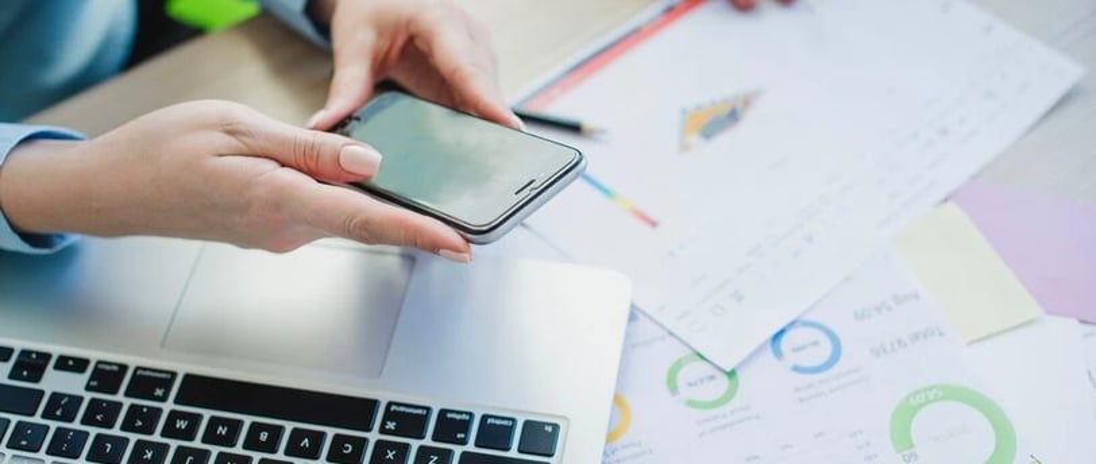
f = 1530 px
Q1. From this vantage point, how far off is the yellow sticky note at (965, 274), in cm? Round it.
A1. ~76cm

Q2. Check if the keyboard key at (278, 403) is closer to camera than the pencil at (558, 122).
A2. yes

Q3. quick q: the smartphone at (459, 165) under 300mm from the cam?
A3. no

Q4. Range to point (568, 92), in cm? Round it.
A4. ~85cm

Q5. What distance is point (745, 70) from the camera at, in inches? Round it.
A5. ~34in

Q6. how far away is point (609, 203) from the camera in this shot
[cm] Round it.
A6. ~80cm

